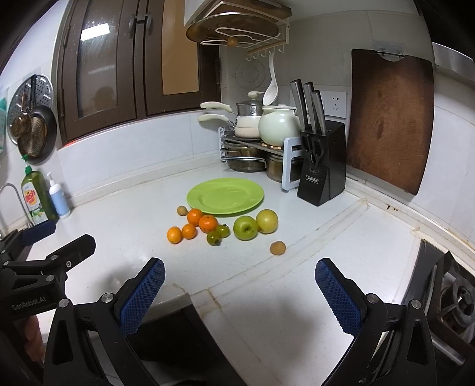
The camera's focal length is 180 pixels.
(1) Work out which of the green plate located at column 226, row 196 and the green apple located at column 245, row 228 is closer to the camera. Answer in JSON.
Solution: {"answer": "green apple"}
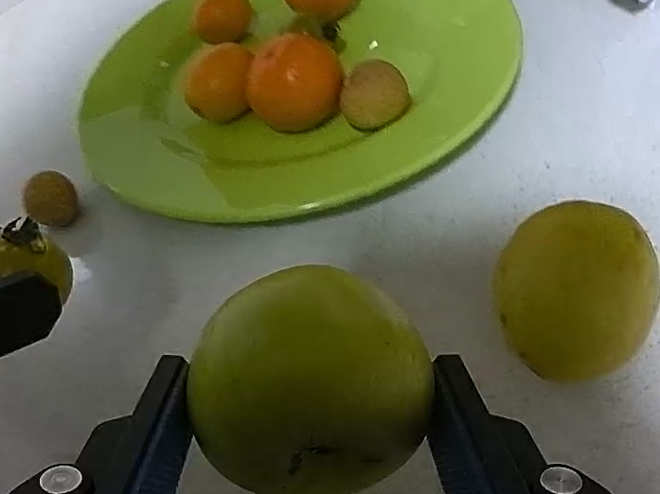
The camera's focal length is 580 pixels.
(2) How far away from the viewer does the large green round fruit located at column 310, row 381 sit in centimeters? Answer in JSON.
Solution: {"answer_cm": 9.5}
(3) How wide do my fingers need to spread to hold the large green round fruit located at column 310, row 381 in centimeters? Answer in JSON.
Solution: {"answer_cm": 4.6}
